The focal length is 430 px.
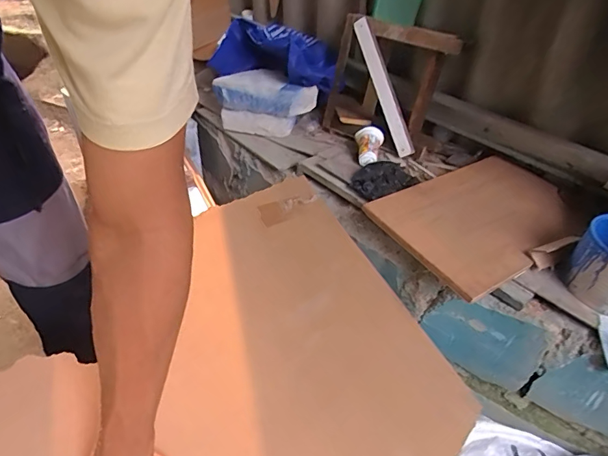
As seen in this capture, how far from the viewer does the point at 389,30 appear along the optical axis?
1.051m

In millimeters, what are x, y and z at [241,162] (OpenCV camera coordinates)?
(-181, -191, 1241)

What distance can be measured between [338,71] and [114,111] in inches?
38.65

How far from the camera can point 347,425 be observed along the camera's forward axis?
606 mm

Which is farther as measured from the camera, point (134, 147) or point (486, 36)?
point (486, 36)

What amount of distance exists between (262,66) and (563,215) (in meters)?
0.844

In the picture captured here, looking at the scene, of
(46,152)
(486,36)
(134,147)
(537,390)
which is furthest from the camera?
(486,36)

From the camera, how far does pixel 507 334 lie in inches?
32.45

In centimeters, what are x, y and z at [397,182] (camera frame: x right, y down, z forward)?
(22.6, -10.9, 104.2)

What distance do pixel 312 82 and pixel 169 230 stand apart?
2.999 feet

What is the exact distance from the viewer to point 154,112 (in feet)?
0.871

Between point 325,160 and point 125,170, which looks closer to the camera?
point 125,170

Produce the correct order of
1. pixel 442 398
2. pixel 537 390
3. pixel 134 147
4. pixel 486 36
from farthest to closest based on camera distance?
pixel 486 36, pixel 537 390, pixel 442 398, pixel 134 147

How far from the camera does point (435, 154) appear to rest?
1.178 meters

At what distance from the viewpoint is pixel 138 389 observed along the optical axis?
0.351 metres

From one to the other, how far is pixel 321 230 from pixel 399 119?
406 mm

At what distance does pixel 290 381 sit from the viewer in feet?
1.989

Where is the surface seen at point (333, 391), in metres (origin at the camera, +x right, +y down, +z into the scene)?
(0.043, 0.240, 0.628)

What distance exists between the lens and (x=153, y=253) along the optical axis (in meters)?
0.308

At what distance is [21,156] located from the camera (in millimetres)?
473

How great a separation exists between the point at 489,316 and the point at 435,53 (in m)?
0.621

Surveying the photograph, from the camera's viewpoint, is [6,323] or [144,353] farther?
[6,323]

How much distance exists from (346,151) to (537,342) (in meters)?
0.631
